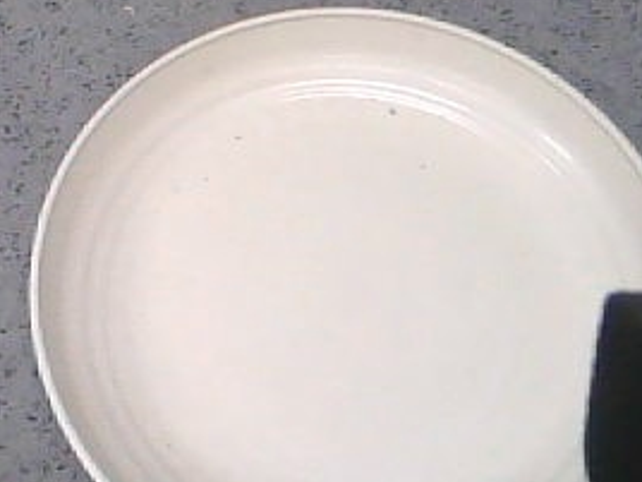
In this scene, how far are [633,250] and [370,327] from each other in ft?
0.276

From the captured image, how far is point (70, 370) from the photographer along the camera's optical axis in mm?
347

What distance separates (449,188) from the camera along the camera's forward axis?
0.397 meters

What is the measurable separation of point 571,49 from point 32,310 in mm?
219

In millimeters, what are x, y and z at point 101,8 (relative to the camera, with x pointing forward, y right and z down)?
(438, -82, -87)

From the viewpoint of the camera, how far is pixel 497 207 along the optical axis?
394mm

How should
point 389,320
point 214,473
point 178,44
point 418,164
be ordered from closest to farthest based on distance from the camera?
1. point 214,473
2. point 389,320
3. point 418,164
4. point 178,44

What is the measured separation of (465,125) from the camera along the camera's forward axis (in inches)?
16.03

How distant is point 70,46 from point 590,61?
0.189 meters

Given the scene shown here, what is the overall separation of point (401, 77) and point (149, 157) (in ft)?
0.300

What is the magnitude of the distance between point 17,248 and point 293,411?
0.106m

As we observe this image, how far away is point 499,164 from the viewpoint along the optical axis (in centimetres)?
40.1

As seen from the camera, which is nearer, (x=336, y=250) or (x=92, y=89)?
(x=336, y=250)

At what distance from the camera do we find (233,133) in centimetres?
40.0

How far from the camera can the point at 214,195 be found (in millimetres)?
390

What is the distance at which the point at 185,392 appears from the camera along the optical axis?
358 mm

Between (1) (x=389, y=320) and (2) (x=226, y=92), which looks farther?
(2) (x=226, y=92)

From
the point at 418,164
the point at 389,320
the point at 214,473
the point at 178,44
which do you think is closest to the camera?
the point at 214,473

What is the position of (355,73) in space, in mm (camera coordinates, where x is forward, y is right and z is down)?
(411, 12, -58)

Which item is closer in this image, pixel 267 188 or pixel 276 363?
pixel 276 363

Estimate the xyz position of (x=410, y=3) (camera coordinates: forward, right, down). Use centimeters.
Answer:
(44.8, 3.4, -8.9)

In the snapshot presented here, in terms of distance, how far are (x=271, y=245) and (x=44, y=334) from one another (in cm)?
7.9

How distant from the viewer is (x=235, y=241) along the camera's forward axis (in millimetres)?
383
